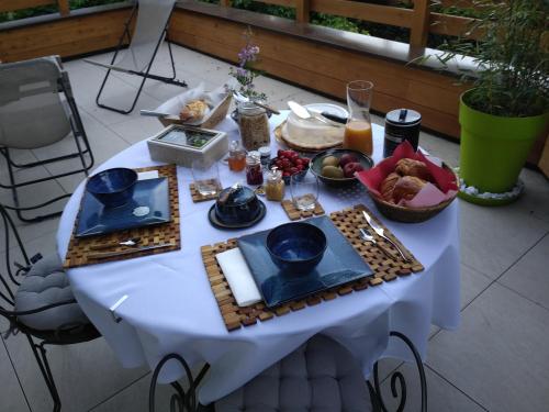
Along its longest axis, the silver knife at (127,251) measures 0.21 m.
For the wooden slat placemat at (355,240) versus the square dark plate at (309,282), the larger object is the wooden slat placemat.
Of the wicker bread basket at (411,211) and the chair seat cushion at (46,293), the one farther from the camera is the chair seat cushion.
